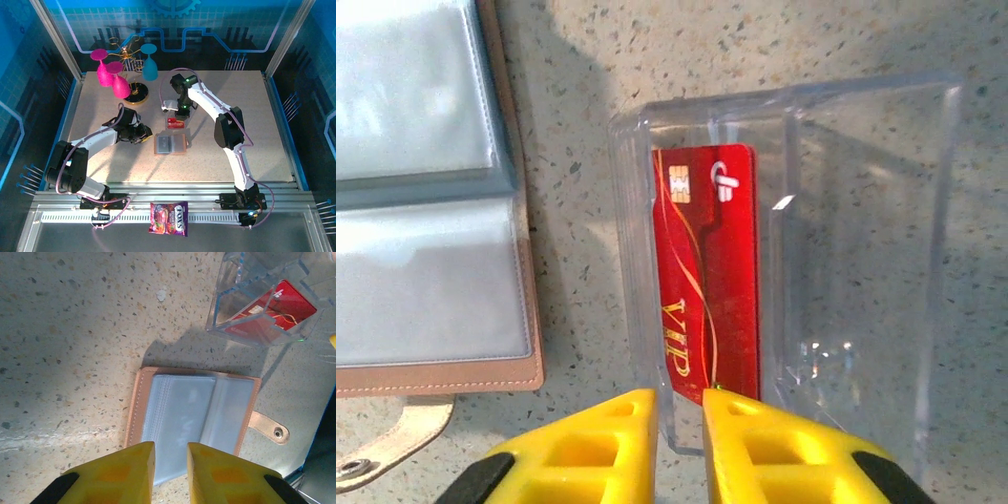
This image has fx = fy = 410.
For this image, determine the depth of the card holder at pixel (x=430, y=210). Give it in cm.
14.7

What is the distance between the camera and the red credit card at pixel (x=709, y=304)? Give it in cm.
11.7

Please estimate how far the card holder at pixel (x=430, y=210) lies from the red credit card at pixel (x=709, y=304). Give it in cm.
10.6

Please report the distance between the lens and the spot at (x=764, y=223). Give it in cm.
15.2

